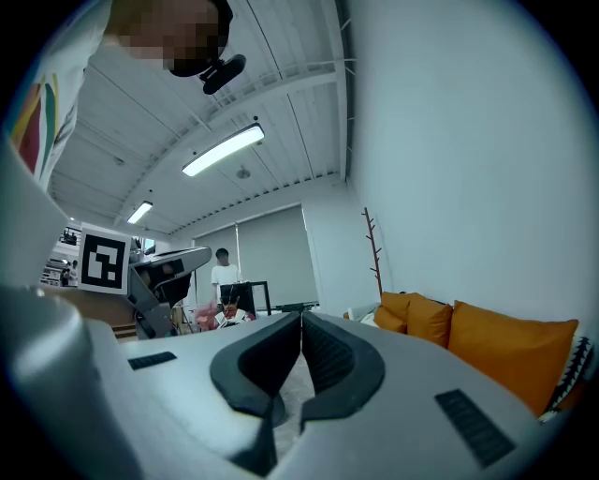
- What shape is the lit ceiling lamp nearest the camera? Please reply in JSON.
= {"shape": "long rectangle"}
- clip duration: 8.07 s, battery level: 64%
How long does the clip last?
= 8.07 seconds
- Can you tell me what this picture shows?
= A fisheye view past a gripper's dark jaws shows a pale room with orange cushions on the right, a person leaning in at the upper left and another standing in the background.
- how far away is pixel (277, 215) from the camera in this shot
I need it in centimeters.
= 341
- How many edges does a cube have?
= A cube has twelve edges.
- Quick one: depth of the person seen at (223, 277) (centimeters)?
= 216
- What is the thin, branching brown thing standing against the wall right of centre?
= It looks like a wooden coat stand with short pegs.
